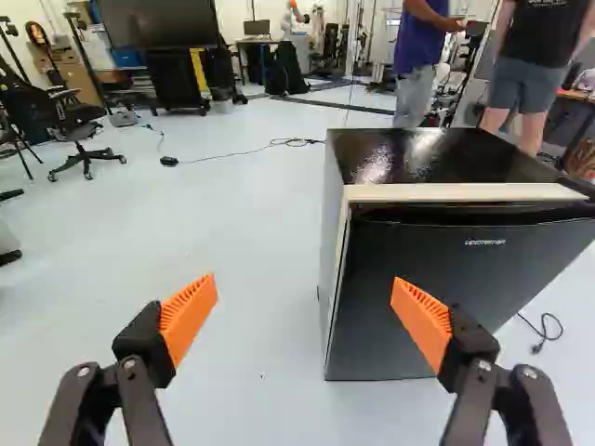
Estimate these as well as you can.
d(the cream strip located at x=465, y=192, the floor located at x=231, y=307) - 98.8 centimeters
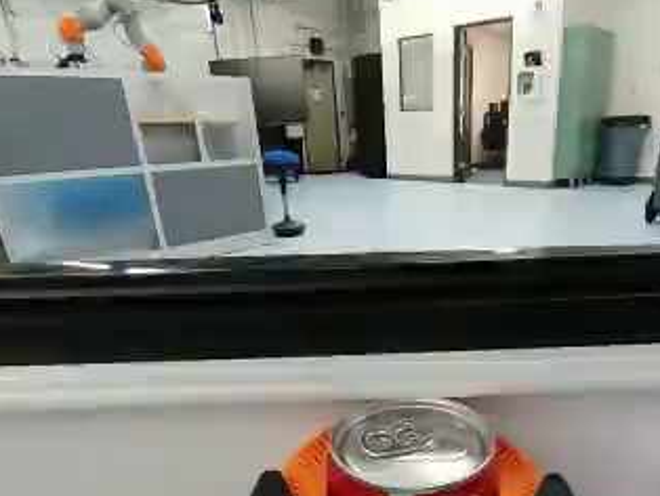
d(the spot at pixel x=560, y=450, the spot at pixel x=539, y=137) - 733.5 centimeters
